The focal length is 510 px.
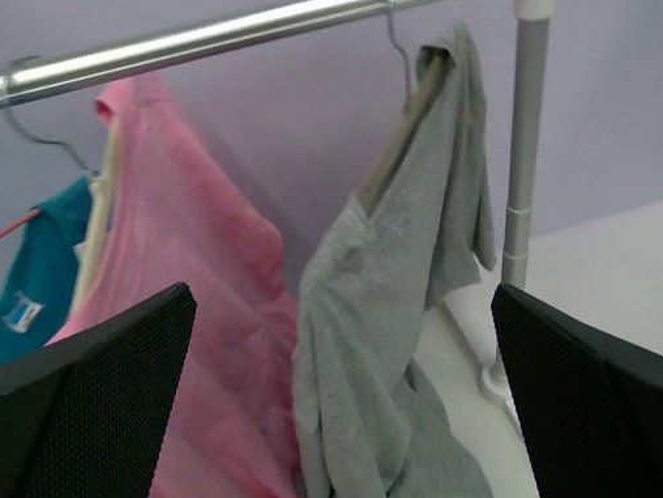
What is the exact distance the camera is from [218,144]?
582 mm

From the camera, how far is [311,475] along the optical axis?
1.179ft

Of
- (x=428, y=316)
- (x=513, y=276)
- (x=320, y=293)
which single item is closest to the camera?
(x=320, y=293)

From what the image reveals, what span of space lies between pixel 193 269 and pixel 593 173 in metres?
0.62

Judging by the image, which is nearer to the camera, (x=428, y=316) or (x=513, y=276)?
(x=513, y=276)

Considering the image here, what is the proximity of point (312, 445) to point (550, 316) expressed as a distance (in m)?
0.23

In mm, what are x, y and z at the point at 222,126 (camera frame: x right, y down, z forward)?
(-121, -137, 568)

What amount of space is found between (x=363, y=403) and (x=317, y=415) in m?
0.05

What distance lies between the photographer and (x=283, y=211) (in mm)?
667

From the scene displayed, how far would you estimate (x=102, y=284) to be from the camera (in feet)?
0.99

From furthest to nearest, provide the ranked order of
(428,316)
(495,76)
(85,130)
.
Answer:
(428,316) → (495,76) → (85,130)

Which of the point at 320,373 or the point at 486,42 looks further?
the point at 486,42

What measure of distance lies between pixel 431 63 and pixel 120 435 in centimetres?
33.3

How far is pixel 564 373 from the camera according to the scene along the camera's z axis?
0.10 m

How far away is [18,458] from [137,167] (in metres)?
0.31

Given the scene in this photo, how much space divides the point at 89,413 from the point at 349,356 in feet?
0.69

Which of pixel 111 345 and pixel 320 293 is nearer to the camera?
pixel 111 345

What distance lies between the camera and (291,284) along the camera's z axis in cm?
75.9

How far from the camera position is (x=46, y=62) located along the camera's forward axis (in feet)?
0.87

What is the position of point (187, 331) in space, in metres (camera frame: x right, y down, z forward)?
(-0.041, 0.023, 0.148)

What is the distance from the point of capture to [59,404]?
84 mm

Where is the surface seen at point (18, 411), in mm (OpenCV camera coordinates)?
(-44, 23, 74)

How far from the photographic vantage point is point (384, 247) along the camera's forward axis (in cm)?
31.9
